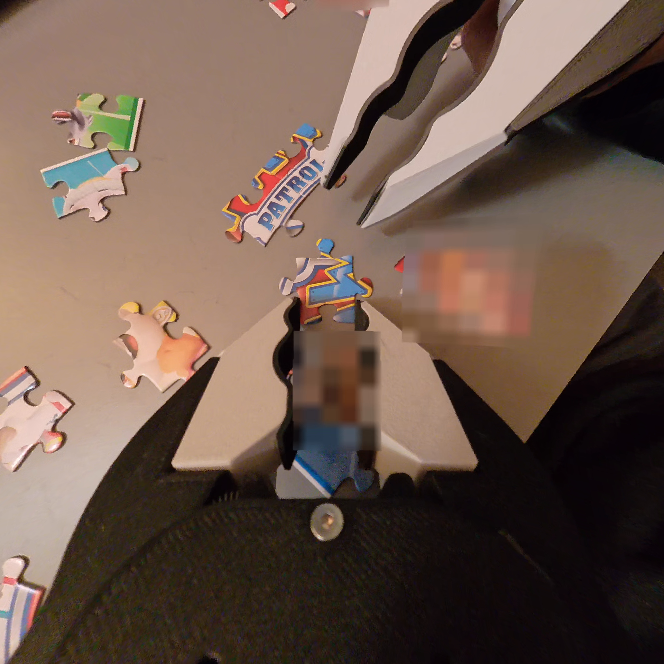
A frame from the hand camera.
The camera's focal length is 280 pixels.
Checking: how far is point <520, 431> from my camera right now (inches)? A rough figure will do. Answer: 6 inches.
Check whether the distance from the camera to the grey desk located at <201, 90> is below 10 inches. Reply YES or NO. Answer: YES.
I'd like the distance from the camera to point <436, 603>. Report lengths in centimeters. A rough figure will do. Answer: 4 centimeters.
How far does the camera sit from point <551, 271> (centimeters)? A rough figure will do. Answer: 16 centimeters.
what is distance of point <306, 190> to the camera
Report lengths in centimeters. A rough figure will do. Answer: 17 centimeters.
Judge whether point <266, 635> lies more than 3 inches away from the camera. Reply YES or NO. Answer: NO.
